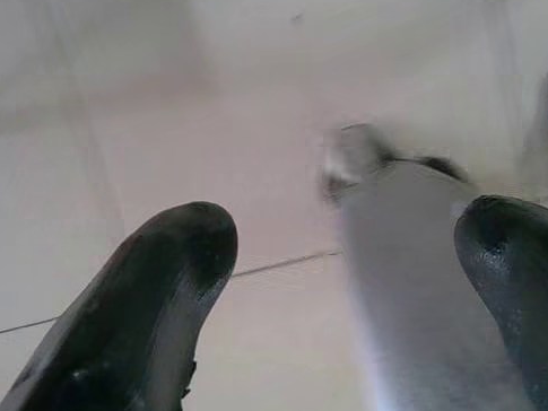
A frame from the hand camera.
The photo places the surface at (535, 225) at a depth of 7.6 cm.
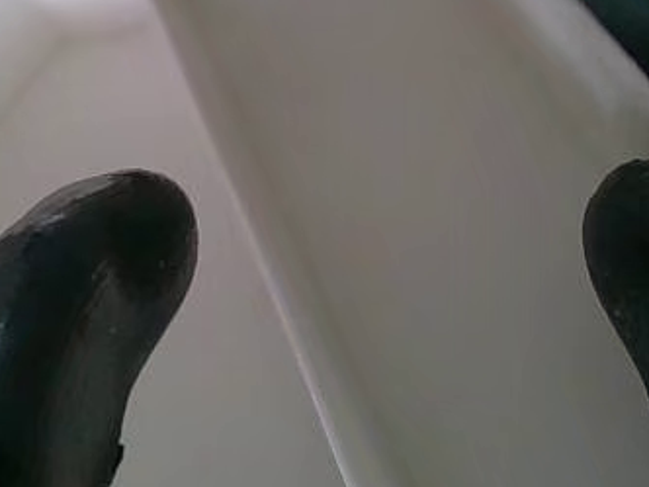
The photo places the surface at (79, 288) at a depth of 7.2 cm.
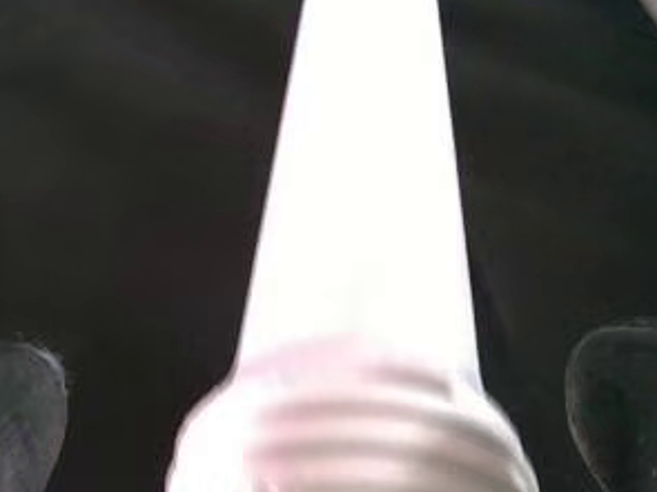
The photo places the surface at (586, 450) at a depth of 10.2 cm.
